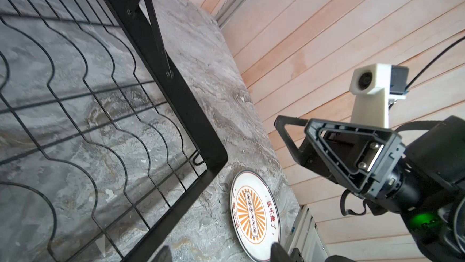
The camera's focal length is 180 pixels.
**How far must the arm move sideways so the gripper is aligned with the black dish rack @ (123,109)?**
Left by 13.6 centimeters.

**Could you work out how far sideways the hand must move to line up with the plate @ (255,218)?**
Right by 7.9 centimeters.

**If the gripper moves 30 centimeters in the direction it points, is it still short of the plate @ (255,218), or not?**
No.

**In the direction the gripper is pointing, how far off is the black dish rack @ (123,109)?**
About 19.5 centimeters.

**I'm the arm. In my wrist camera, how far is the black dish rack @ (123,109) above or below where I'm pointing?**
Up by 2.2 centimeters.

